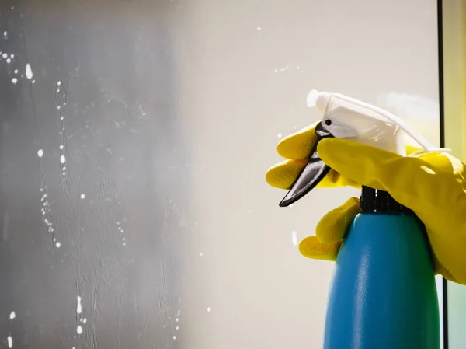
**Does the white spray nozzle stretch wider than 1.1 cm? Return a boolean.**
True

**How long is it, the white spray nozzle? Roughly is fine.**
10 cm.

